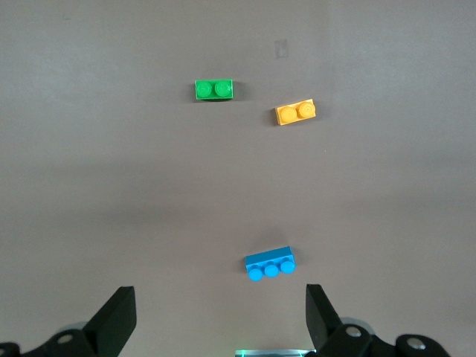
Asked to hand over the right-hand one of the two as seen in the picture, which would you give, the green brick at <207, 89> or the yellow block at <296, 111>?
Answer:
the yellow block
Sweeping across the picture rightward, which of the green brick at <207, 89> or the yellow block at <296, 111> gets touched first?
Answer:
the green brick
